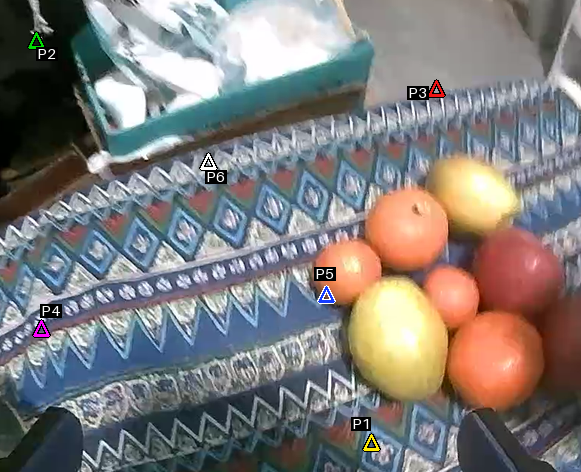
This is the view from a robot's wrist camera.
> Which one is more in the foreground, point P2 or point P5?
Point P5
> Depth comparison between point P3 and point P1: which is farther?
Point P3
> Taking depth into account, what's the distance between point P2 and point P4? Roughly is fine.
38 centimeters
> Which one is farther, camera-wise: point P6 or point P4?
Point P6
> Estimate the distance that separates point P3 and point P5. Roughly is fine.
93 centimeters
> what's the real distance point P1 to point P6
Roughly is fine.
25 centimeters
